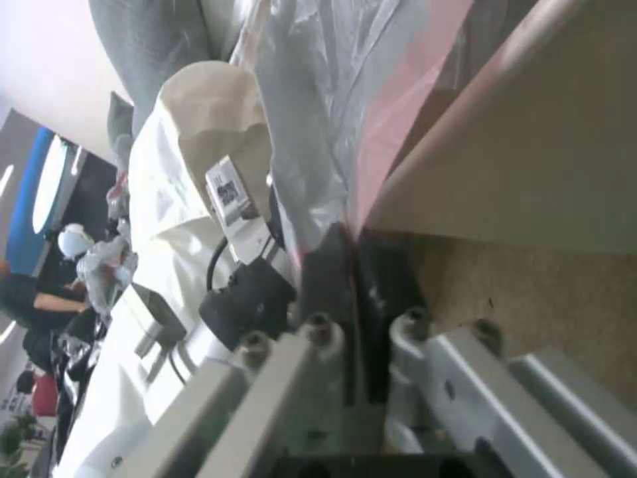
<question>What distance is the spot at (x=242, y=132) from the camera at?
A) 14 inches
B) 28 inches
C) 7 inches</question>
<answer>A</answer>
<question>How far off is the spot at (x=148, y=25) from whoever took this picture?
A) 10 inches
B) 32 inches
C) 18 inches
D) 5 inches</question>
<answer>C</answer>
<question>Can you tell me which is farther away, the spot at (x=170, y=48) or the spot at (x=178, y=138)?
A) the spot at (x=178, y=138)
B) the spot at (x=170, y=48)</question>
<answer>B</answer>
<question>Give me the depth of the spot at (x=233, y=95).
A) 26 inches
B) 14 inches</question>
<answer>B</answer>
<question>What is the direct line distance between the spot at (x=242, y=132) and the spot at (x=160, y=41)?
A) 1 inch
B) 2 inches
C) 4 inches
D) 8 inches</question>
<answer>D</answer>
<question>What's the depth to the spot at (x=142, y=40)?
A) 29 inches
B) 18 inches</question>
<answer>B</answer>
